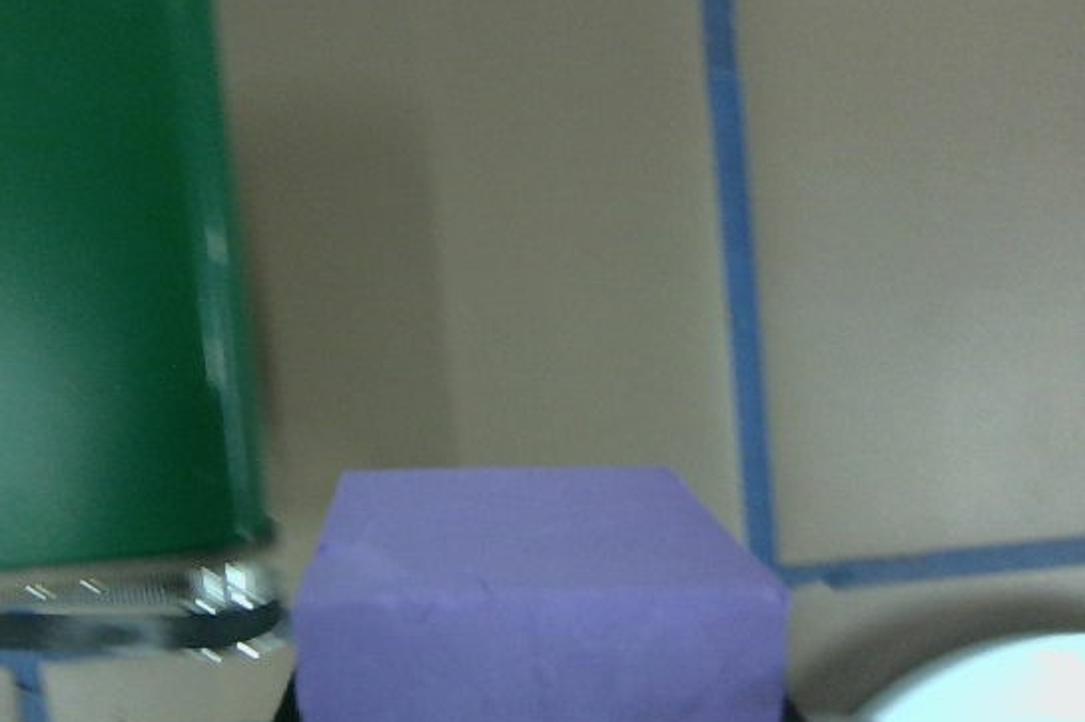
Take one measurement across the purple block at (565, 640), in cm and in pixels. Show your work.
Actual size ≈ 6.1 cm
Edge pixels: (296, 640), (786, 640)
Size in the image = 786 - 296 = 490 px
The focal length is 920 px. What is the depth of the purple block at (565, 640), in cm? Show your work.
Depth = focal length * actual size / size in the image = 920 * 6.1 / 490 = 11.5 cm
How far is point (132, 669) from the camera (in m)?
0.306
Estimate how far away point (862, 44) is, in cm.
28.5
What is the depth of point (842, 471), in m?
0.299
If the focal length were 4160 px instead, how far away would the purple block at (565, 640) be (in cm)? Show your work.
Depth = focal length * actual size / size in the image = 4160 * 6.1 / 490 = 51.8 cm
